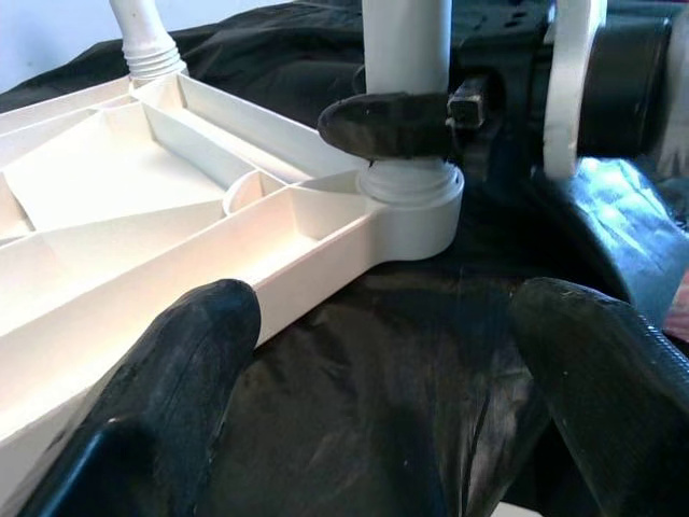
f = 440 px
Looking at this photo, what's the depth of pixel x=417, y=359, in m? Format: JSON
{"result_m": 0.188}
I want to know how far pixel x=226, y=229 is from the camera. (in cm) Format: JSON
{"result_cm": 20.1}
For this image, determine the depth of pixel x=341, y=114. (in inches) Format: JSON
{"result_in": 7.9}
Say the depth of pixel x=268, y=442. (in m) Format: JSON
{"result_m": 0.167}
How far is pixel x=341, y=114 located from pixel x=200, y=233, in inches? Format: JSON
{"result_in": 3.2}
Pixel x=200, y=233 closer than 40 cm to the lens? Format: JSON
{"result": true}
